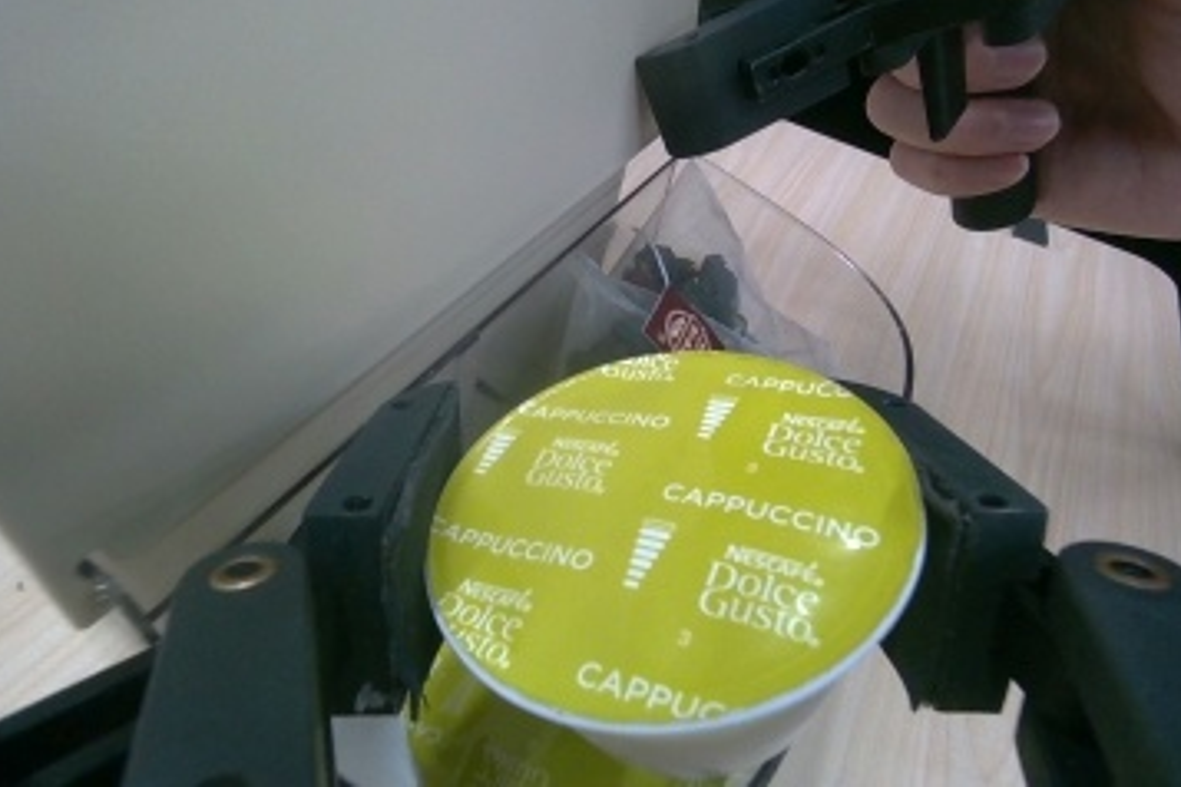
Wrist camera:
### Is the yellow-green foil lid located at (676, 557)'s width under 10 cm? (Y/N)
Y.

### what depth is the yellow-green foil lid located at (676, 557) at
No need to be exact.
About 7 cm.

